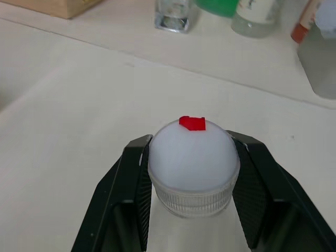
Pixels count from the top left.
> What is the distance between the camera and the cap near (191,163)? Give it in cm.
7.2 centimetres
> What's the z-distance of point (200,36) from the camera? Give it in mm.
312 millimetres
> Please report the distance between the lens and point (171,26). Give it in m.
0.304 metres
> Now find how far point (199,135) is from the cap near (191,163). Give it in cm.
1.3 centimetres
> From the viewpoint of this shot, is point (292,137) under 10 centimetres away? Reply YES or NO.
NO
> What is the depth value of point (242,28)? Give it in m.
0.303 metres
